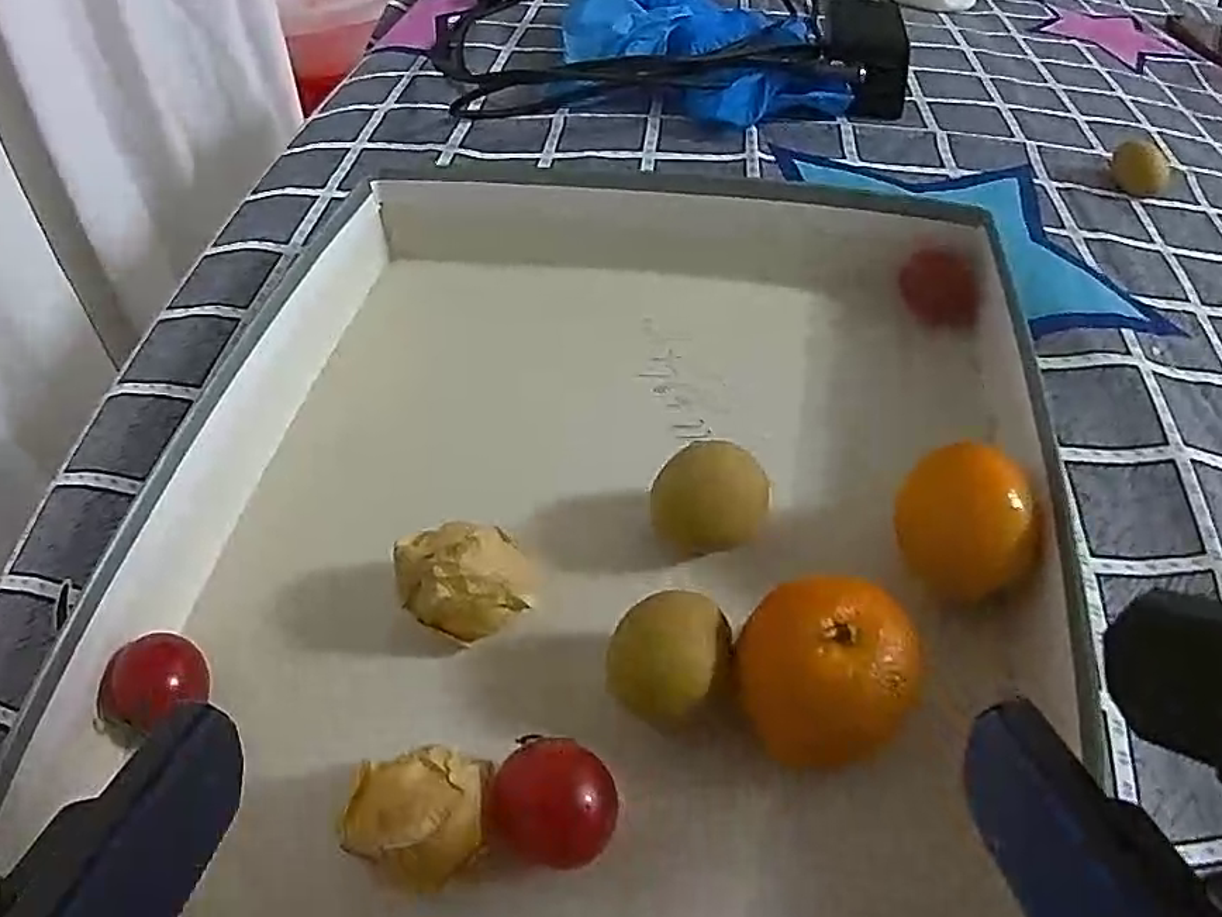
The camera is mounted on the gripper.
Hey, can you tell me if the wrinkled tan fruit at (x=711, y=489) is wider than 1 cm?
Yes

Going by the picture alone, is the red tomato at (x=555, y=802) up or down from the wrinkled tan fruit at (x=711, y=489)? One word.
Down

